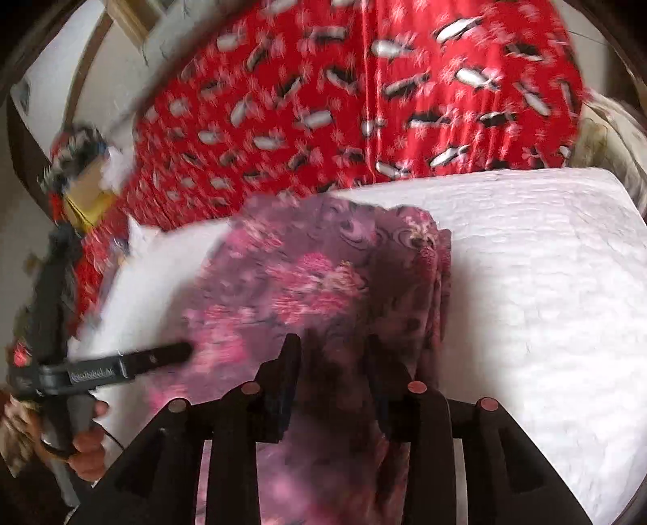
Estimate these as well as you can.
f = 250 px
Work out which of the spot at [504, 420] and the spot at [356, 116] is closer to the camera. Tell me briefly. The spot at [504, 420] sits closer.
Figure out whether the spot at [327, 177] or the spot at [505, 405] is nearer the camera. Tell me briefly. That's the spot at [505, 405].
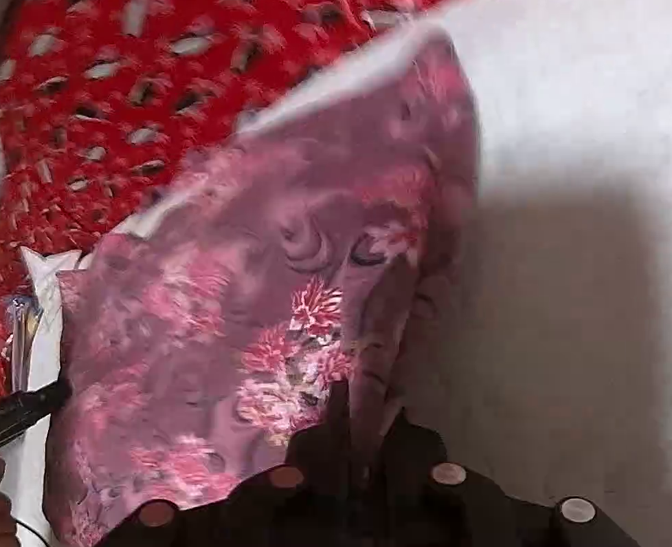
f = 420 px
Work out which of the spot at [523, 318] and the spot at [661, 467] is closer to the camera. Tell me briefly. The spot at [661, 467] sits closer.
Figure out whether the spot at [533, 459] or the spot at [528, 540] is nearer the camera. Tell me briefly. That's the spot at [528, 540].
